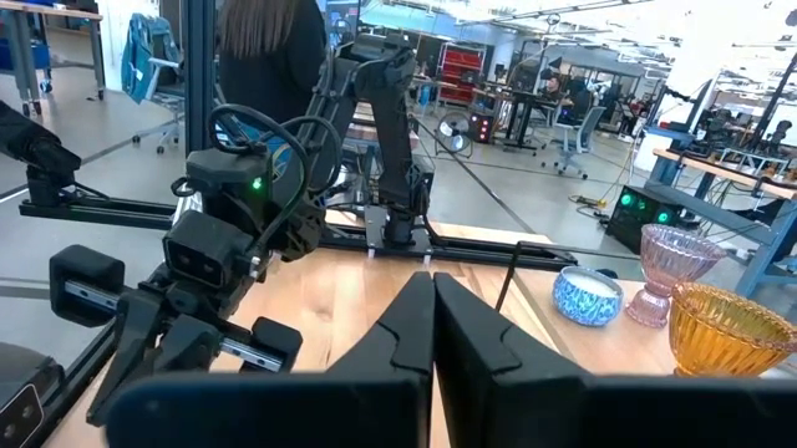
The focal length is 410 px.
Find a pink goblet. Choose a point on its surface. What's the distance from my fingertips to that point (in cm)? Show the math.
Where the fingertips would meet: at (436, 290), depth ≈ 10.9 cm
Pink goblet: at (679, 256), depth ≈ 37.0 cm
Ahead = object depth - fingertip depth = 37.0 - 10.9 = 26.1 cm
Right of the fingertips ≈ 25.0 cm
Down from the fingertips ≈ 1.4 cm
Distance = √(ahead² + right² + down²) = √(26.1² + 25.0² + 1.4²) = 36.2 cm
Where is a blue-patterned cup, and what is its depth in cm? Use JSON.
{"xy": [588, 296], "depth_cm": 36.8}
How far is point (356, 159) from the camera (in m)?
3.058
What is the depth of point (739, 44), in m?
3.822
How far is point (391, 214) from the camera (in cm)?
75.7
